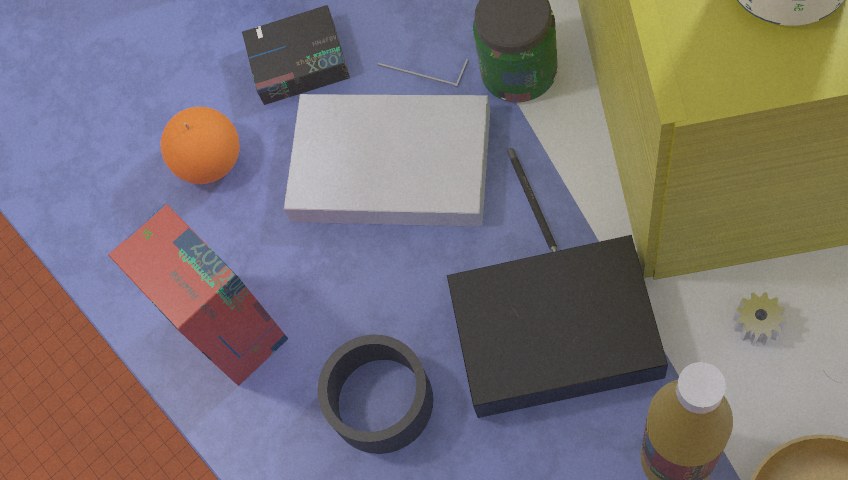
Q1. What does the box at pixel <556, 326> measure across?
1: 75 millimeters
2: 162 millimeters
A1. 2

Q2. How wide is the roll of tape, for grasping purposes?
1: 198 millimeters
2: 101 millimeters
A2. 2

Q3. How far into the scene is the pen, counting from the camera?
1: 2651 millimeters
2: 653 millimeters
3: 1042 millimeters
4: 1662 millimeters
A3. 3

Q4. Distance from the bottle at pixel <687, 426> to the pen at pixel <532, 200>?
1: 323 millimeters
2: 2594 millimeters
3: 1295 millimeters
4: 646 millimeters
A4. 1

